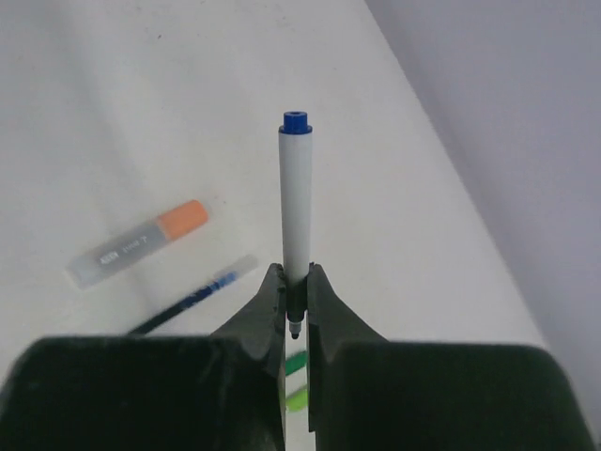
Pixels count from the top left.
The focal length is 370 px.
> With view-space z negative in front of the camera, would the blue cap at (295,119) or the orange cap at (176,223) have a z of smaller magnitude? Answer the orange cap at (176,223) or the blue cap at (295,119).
The blue cap.
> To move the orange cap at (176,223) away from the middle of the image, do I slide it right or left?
Left.
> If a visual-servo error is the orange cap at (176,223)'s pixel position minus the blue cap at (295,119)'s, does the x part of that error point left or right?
Left.
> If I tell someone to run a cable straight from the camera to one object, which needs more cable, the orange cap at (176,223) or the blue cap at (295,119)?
The orange cap.
